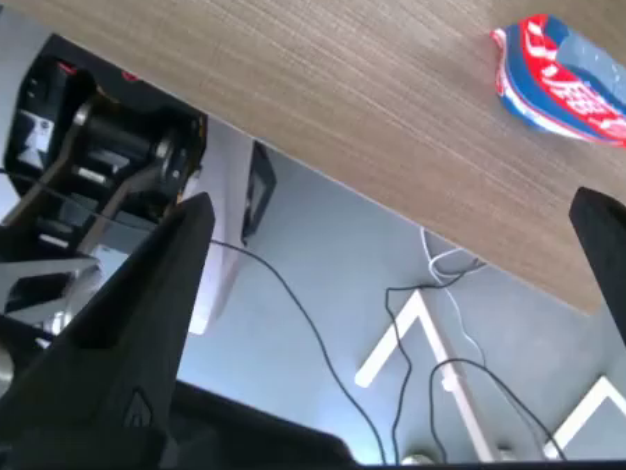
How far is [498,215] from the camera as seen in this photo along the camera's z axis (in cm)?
38.0

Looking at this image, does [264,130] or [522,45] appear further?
[264,130]

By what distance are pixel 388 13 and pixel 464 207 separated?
16.5cm

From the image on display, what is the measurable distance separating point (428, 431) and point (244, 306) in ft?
2.476

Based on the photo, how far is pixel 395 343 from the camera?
53.41 inches

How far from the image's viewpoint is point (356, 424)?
1471mm

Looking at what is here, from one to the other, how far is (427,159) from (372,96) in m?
0.067

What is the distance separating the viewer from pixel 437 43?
0.330 meters

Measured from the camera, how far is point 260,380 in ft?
4.594

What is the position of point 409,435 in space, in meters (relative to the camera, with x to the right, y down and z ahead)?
(0.324, 0.668, 1.492)

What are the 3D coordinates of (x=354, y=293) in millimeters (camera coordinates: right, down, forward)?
(124, 167, 1298)

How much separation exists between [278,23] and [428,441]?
150.6 cm

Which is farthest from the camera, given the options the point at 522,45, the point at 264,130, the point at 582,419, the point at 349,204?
the point at 582,419

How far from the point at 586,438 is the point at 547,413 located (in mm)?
177

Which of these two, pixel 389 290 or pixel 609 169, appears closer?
pixel 609 169

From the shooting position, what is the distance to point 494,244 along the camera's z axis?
1.277 feet

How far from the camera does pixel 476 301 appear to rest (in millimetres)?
1334

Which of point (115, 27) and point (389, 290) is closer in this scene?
point (115, 27)

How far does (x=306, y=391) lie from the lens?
1422 mm

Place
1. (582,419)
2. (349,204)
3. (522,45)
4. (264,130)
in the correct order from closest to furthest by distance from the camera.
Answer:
(522,45) → (264,130) → (349,204) → (582,419)

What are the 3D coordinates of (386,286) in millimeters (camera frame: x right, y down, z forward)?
(216, 148, 1296)

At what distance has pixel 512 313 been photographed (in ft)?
4.444

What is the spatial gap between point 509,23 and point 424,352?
1200 mm
